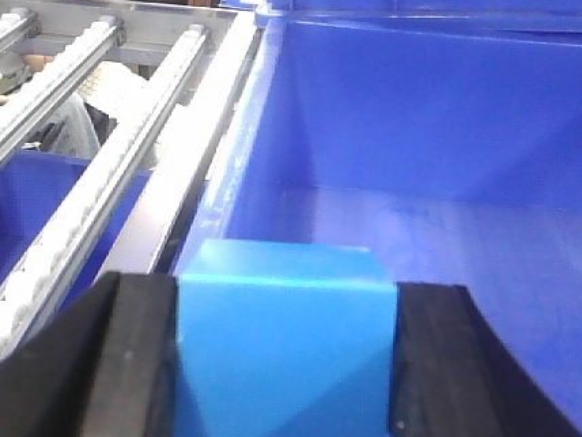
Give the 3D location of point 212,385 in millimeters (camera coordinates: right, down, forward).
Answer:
(-12, 26, 108)

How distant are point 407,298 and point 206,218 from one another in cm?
23.3

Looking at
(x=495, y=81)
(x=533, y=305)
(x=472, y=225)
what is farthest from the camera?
(x=472, y=225)

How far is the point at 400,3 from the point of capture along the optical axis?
2.027ft

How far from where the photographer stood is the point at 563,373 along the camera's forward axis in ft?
1.62

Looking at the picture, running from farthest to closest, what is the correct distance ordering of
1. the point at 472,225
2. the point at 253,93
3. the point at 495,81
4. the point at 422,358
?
the point at 472,225 → the point at 495,81 → the point at 253,93 → the point at 422,358

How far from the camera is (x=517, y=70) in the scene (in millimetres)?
595

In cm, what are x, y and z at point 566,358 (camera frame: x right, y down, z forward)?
(19.9, 10.1, 50.4)

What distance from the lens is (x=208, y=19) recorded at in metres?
1.11

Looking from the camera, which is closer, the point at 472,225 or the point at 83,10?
the point at 472,225

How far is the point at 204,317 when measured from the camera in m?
0.10

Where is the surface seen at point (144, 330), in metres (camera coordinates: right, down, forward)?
(-0.021, 0.016, 0.098)

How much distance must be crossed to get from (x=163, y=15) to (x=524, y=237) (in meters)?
0.74

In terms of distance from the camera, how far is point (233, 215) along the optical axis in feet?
1.13

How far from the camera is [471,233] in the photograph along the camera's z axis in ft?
2.07

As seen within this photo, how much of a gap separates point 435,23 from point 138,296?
56.3 cm

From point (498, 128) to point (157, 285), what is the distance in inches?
22.48

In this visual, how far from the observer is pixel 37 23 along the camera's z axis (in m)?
1.15

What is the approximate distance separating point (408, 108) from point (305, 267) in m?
0.54

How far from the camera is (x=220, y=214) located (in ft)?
1.09

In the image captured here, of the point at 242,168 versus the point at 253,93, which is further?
the point at 253,93

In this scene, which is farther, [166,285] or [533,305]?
[533,305]
